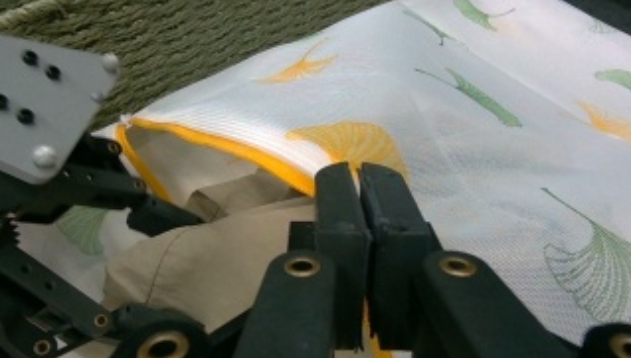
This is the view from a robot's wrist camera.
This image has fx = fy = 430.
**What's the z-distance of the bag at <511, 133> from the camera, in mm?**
299 mm

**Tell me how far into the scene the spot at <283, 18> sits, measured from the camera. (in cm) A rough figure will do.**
31 cm

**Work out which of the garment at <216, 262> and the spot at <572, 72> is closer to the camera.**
the garment at <216, 262>

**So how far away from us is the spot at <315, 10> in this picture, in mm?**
331 mm

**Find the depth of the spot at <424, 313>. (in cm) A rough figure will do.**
7 cm

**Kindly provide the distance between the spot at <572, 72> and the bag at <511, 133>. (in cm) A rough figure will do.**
10 cm

